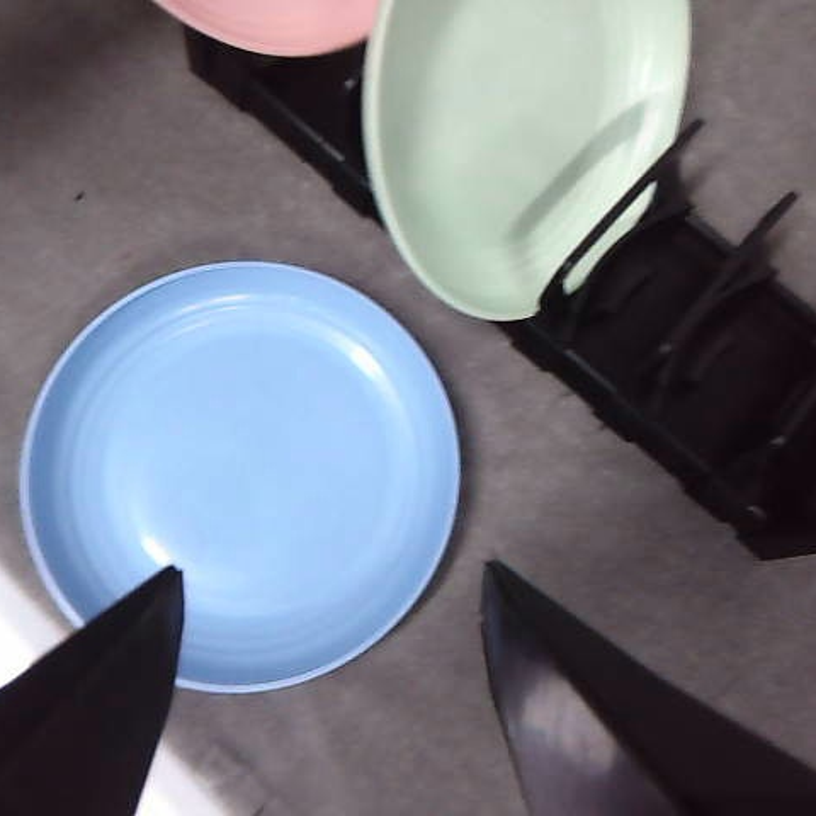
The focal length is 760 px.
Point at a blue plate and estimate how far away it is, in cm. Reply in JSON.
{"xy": [242, 468], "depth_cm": 37.3}
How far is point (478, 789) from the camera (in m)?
0.346
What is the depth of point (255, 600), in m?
0.357
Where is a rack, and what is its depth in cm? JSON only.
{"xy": [692, 364], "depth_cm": 39.0}
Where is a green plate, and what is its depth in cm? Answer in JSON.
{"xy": [514, 143], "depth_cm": 37.6}
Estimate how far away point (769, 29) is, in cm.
46.3
